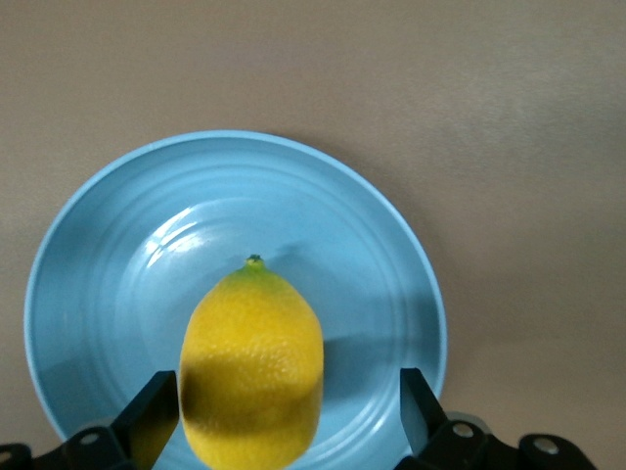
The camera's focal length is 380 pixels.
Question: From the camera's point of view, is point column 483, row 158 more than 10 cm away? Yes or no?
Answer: yes

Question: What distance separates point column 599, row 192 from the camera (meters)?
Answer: That's 0.178 m.

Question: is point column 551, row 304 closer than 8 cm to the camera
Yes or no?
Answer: no

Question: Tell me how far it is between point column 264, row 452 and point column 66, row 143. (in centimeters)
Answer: I get 17.4 cm.

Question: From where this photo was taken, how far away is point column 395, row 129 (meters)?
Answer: It's about 0.179 m away.

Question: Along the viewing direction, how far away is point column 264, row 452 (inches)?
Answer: About 5.5 in.

